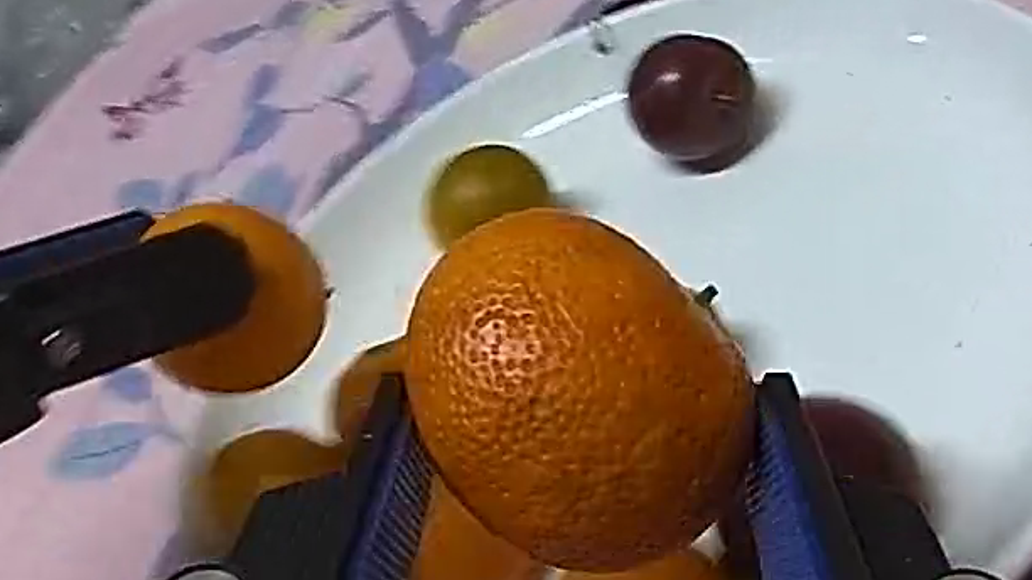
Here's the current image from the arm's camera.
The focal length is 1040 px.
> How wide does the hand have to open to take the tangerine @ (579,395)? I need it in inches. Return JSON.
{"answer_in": 1.7}
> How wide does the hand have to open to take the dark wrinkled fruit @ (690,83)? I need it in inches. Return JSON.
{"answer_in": 1.4}
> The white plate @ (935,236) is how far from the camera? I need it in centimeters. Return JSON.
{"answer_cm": 24.7}
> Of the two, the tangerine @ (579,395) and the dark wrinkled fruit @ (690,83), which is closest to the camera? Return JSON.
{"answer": "tangerine"}
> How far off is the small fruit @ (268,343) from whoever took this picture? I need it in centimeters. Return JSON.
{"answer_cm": 18.9}
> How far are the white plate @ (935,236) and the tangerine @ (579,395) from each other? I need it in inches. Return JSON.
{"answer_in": 6.6}
